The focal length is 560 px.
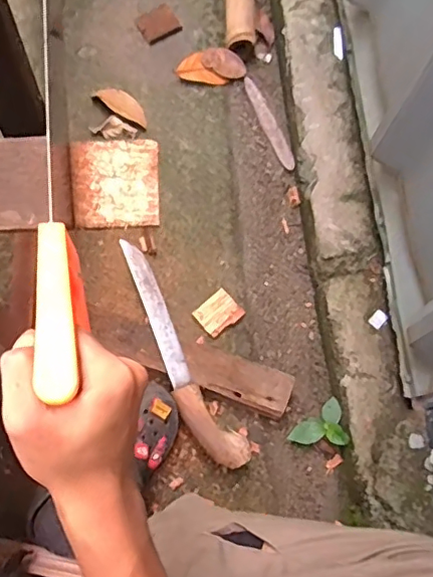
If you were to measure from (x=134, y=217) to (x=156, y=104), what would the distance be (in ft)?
2.037

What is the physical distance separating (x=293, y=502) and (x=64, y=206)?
55.8 centimetres

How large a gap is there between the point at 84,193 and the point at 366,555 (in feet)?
1.370

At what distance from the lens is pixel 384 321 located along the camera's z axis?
81.3 cm

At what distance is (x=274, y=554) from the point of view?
0.546m

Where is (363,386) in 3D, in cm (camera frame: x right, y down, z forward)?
(20.3, 13.7, 78.1)

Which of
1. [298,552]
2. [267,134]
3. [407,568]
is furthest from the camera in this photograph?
[267,134]

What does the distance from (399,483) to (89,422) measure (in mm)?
541

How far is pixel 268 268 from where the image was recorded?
90.3 cm

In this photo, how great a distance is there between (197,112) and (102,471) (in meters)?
0.773

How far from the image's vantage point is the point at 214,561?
0.543 m

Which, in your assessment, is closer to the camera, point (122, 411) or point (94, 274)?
point (122, 411)

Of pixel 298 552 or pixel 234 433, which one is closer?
pixel 298 552

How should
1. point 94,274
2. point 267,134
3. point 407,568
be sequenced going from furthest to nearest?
point 267,134
point 94,274
point 407,568

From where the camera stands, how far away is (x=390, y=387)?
78.3 cm

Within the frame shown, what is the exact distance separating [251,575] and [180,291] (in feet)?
1.452

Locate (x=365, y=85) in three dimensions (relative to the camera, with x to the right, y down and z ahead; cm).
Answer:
(21.5, -29.1, 88.2)

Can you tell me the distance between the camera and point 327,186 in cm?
88.5

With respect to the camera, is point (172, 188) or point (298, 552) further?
point (172, 188)

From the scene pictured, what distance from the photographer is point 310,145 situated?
2.989 feet

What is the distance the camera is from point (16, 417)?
0.287 metres

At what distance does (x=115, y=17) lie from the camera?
1032mm

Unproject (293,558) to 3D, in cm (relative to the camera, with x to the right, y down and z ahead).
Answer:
(7.8, 27.1, 54.0)
